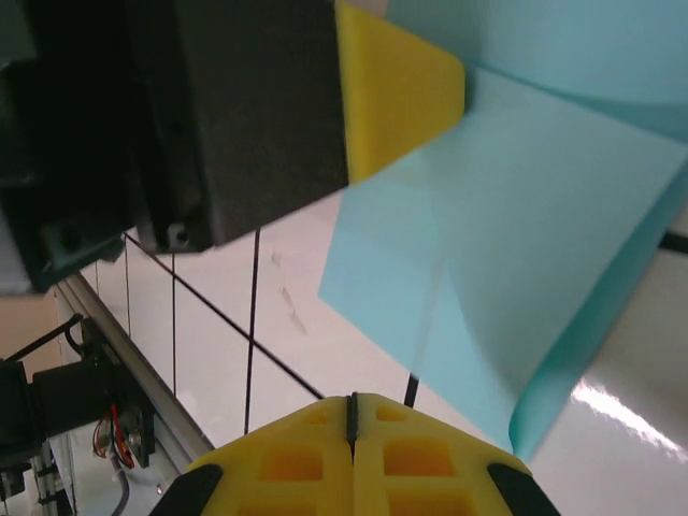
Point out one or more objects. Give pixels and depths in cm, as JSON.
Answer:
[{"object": "paper", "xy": [538, 269], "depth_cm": 10.8}]

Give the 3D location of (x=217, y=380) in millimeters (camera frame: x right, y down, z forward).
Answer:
(-77, 72, 259)

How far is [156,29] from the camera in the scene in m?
0.084

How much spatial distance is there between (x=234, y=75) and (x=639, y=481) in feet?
0.413

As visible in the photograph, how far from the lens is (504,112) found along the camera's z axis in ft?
0.354

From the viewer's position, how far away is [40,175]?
75mm

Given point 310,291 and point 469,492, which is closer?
point 469,492

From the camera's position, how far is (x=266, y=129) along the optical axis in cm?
8.6

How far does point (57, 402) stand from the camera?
1.239 ft

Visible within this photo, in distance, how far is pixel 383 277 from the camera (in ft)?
0.483

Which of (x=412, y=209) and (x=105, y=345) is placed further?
(x=105, y=345)

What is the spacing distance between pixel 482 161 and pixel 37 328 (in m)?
0.758

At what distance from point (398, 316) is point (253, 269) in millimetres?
92

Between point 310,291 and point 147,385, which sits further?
point 147,385

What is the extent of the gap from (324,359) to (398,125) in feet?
0.372

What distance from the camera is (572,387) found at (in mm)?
106

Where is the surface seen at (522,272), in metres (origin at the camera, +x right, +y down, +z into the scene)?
(0.047, 0.003, 0.111)

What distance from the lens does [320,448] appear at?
6.9 cm
